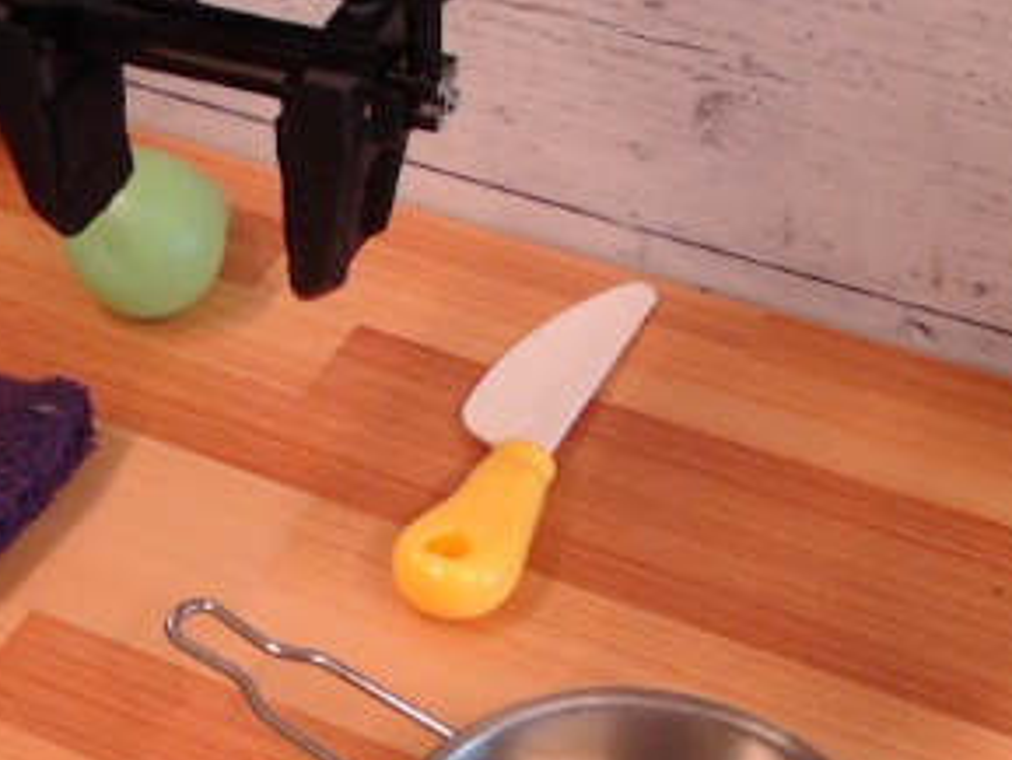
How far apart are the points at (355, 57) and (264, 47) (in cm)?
2.0
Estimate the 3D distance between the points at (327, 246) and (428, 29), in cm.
4.6
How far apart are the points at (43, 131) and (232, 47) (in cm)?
4.4
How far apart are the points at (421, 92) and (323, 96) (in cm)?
1.7
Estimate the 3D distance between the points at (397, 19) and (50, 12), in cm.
6.7
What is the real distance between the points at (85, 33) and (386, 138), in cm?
6.0
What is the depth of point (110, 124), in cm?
42.5
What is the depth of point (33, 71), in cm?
39.3
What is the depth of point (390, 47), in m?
0.37
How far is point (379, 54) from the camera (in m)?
0.37
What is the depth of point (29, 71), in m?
0.39
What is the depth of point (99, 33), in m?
0.39
